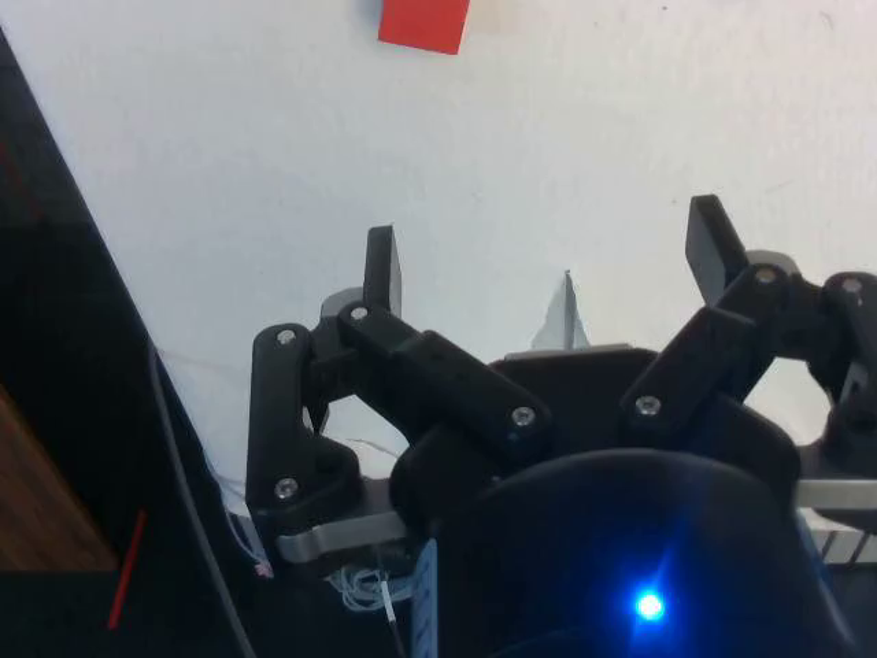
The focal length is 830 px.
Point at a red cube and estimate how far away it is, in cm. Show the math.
Location: (426, 22)
Opposite edges: (378, 27), (463, 27)
Apparent size = 463 - 378 = 85 px
Physical size ≈ 5.0 cm
Depth = focal length · physical size / apparent size = 830 · 5.0 / 85 = 48.8 cm
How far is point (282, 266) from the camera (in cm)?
70.0
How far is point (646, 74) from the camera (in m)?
0.569
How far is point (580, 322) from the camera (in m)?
0.739
